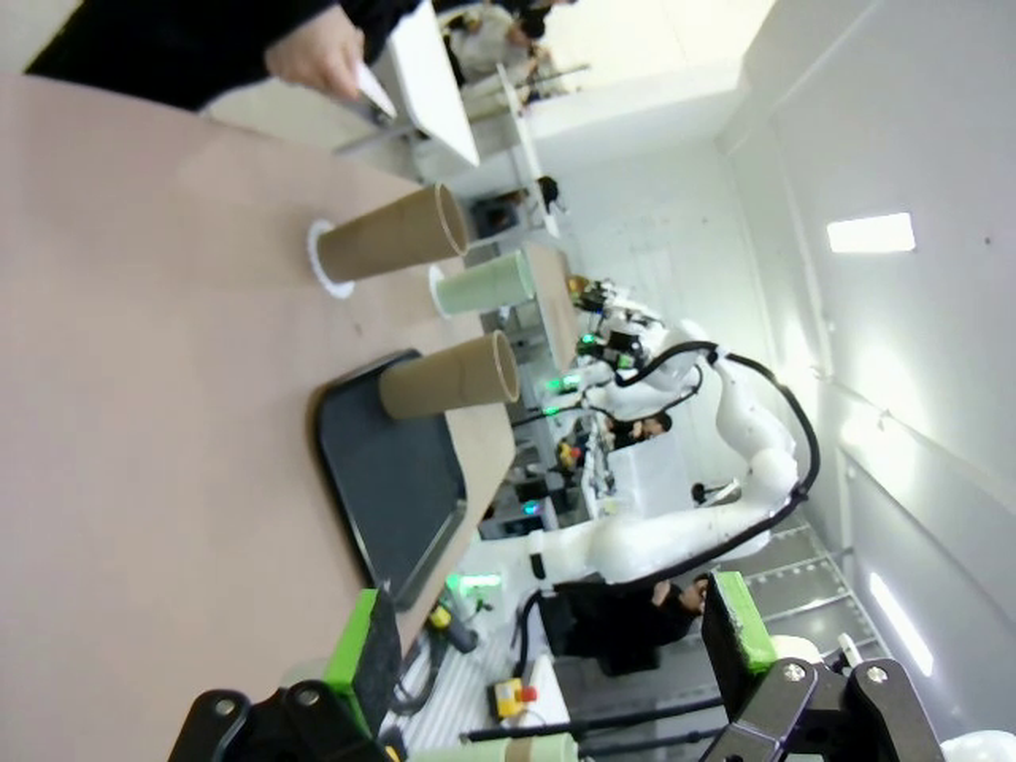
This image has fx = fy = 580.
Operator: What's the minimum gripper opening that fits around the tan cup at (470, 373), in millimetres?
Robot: Around 67 millimetres across.
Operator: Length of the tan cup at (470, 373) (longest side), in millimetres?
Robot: Maybe 172 millimetres.
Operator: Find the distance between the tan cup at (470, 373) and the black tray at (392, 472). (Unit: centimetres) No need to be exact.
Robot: The distance is about 15 centimetres.
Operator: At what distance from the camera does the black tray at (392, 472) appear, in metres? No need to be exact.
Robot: Looks like 0.69 metres.
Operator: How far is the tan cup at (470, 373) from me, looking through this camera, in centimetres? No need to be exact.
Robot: Estimated at 66 centimetres.
